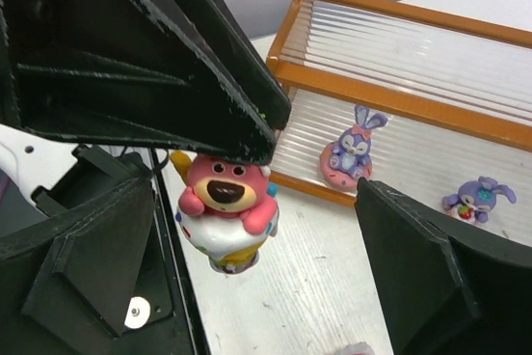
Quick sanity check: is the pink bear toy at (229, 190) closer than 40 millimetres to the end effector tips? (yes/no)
yes

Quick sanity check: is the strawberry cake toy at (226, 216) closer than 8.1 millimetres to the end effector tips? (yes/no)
no

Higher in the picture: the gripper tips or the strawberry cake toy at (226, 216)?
the gripper tips

